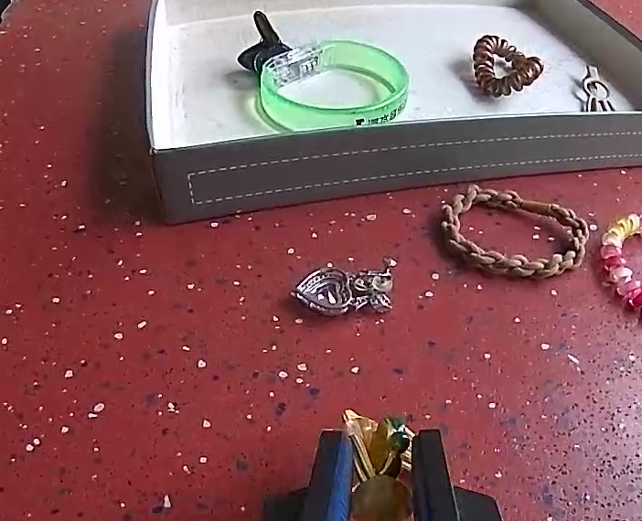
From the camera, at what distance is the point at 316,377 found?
0.18 metres

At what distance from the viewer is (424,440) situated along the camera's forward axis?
0.352 feet

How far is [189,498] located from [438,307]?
107 mm

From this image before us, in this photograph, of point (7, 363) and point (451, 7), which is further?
point (451, 7)

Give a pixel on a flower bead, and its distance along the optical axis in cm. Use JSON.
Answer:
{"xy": [377, 496], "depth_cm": 11.4}

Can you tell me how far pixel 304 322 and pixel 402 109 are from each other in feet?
0.44

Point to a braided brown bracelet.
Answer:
[516, 228]

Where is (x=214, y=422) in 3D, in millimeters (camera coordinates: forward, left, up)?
(167, 33, -49)

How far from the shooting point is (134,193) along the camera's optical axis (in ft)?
0.79

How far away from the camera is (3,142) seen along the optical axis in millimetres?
276

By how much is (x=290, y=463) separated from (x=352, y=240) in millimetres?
93

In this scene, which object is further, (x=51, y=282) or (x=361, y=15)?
(x=361, y=15)

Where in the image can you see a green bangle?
(336, 97)

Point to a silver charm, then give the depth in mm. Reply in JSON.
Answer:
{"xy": [343, 291], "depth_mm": 196}

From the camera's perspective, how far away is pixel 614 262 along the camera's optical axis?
20.5cm

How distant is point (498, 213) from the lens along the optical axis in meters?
0.23

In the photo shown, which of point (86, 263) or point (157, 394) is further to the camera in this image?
point (86, 263)

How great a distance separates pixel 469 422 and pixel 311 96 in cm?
18.6

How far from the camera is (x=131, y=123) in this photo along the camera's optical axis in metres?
0.28

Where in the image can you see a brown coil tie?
[505, 68]

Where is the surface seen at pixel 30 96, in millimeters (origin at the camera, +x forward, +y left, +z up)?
(309, 182, 104)

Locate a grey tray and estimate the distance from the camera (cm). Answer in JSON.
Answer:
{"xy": [432, 166], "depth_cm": 23.3}

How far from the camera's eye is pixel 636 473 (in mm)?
152
